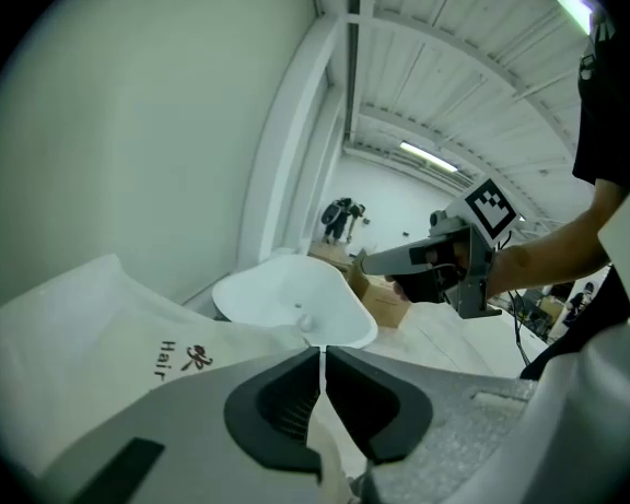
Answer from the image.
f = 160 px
Q1. Give me the depth of the point at [193, 189]. Answer in metres. Just the number.
A1. 0.59

Q2. Depth estimate for the point at [469, 170], please. Answer in metres. Just the number.
A2. 2.67

Q3. Judging by depth only, is the point at [406, 173] nearer to the viewer than the point at [354, 127]?
A3. no

Q4. Estimate the depth separation of the point at [293, 283] relative to the point at [269, 312]. Answer in metres. Just the number.
A4. 0.33

Q5. Work out how far the point at [361, 191] is from the camera's viewpoint. Answer in metres. Just the number.
A5. 4.12

Q6. How far is it from the point at [361, 191] over to the point at [293, 283] in metres? Just the number.
A6. 3.45

